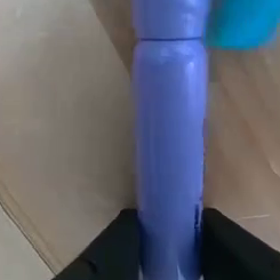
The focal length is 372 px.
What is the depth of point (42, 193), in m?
0.100
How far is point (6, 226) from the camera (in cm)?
10.4
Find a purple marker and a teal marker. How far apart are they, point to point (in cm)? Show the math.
Purple marker: at (167, 126), depth ≈ 7.9 cm
Teal marker: at (256, 0), depth ≈ 7.6 cm
Offset in the image plane ≈ 3.1 cm
Depth offset = 7.9 − 7.6 = 0.3 cm
Straight-line distance = √(offset in the image plane² + depth offset²) = √(3.1² + 0.3²) = 3.1 cm
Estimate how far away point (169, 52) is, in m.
0.075
